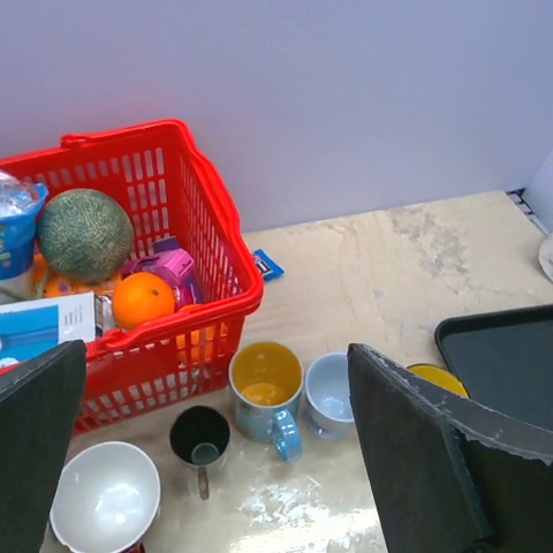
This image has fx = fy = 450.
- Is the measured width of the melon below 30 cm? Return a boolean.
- true
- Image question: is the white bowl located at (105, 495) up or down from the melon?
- down
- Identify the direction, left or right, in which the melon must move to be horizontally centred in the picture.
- right
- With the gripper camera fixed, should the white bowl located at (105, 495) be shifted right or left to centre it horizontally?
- right
